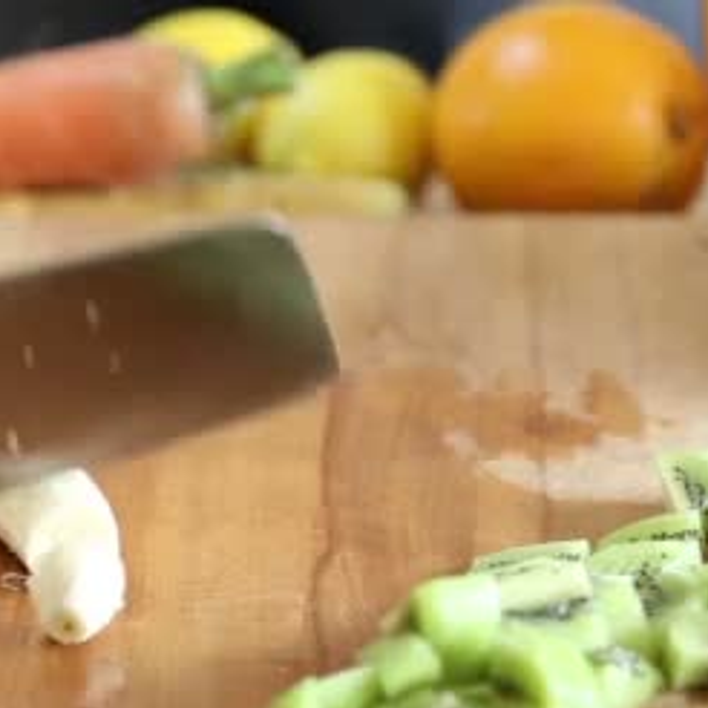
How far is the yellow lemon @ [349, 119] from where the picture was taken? 1232 millimetres.
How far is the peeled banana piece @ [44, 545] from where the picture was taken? 927 millimetres.
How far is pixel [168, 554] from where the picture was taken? 957 millimetres.
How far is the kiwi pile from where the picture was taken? 844 millimetres.
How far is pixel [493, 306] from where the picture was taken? 1091 millimetres.
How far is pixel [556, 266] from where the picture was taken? 1114 millimetres.
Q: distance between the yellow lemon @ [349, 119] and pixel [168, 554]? 315 millimetres.
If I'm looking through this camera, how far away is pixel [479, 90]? 1182 millimetres.
